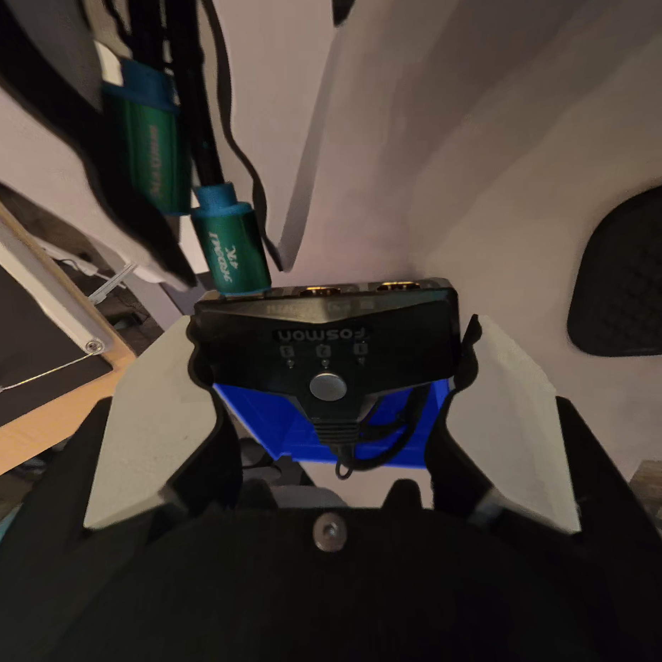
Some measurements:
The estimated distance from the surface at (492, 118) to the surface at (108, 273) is 1.779 m.
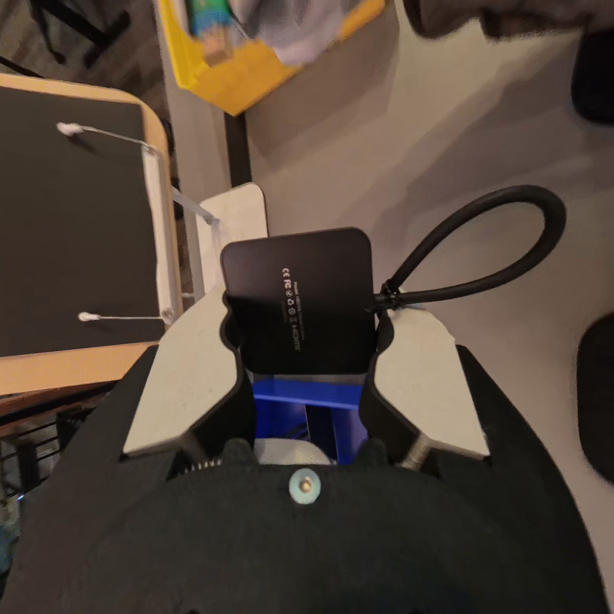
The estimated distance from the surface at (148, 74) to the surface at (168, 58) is 1.641 m.
